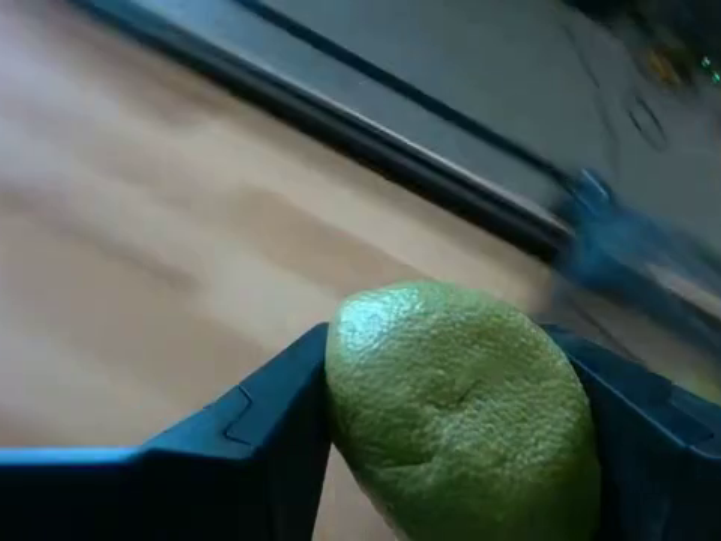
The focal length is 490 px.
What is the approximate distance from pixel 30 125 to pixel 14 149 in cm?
1.9

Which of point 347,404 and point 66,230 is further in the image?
point 66,230

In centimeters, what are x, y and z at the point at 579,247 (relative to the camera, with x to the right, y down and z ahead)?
(15.1, -1.6, 32.7)

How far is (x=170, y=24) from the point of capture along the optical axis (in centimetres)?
34.4

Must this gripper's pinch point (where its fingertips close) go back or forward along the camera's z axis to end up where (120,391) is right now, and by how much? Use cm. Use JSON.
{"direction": "forward", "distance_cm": 13.1}

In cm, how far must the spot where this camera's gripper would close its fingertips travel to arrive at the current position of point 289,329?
17.4

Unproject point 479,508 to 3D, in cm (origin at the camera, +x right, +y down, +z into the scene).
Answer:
(1.9, 3.7, 7.6)

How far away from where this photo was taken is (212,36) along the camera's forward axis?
34.7 centimetres

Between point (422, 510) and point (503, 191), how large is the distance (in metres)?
0.295

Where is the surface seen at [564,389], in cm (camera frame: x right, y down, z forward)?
(3.6, 2.1, 8.3)

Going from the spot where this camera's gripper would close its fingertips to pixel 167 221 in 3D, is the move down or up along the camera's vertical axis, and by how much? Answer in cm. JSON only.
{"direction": "up", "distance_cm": 4.6}

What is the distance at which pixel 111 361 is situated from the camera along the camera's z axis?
0.802ft

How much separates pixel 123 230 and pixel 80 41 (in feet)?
0.499

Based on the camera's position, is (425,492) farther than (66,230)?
No

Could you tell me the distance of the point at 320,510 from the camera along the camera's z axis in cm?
23.2

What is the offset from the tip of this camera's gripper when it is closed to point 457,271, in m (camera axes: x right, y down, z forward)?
(0.043, -0.018, 0.208)

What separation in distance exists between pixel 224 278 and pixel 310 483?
21.0 cm

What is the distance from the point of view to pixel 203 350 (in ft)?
0.840

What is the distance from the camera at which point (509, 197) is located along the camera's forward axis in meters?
0.341

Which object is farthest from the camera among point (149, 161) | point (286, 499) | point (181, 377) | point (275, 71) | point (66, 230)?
point (275, 71)

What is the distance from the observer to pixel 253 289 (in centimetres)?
27.9

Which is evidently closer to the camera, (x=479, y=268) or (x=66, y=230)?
(x=66, y=230)

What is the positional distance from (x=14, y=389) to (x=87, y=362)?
29 mm

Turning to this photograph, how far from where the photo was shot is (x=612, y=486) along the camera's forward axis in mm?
75

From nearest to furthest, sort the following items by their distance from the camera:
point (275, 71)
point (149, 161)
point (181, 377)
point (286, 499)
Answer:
point (286, 499) < point (181, 377) < point (149, 161) < point (275, 71)

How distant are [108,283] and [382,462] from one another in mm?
225

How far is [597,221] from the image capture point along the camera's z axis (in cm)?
33.1
